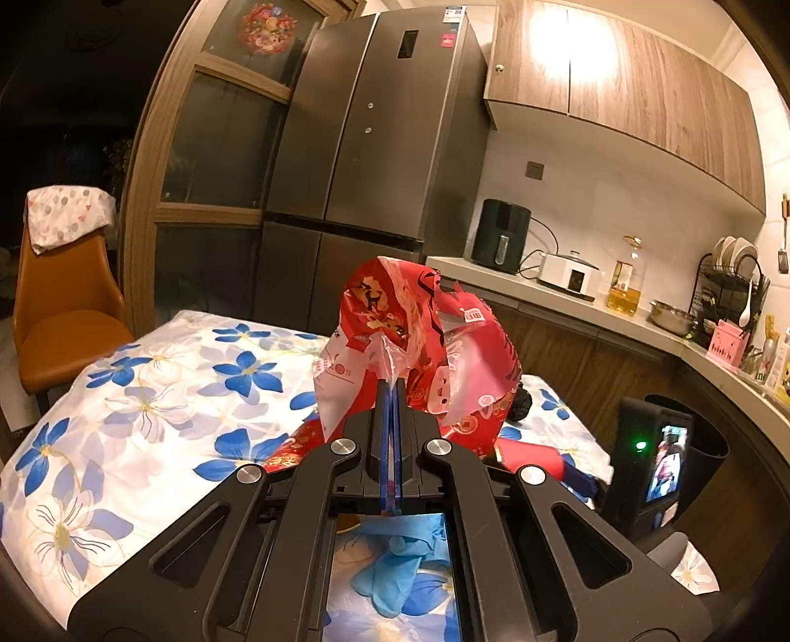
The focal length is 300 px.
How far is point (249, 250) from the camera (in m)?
1.223
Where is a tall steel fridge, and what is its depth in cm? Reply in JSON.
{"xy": [382, 150], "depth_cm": 87.2}
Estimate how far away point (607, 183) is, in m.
1.103
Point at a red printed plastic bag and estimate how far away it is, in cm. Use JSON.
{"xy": [454, 355], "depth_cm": 14.1}
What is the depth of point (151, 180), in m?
0.685
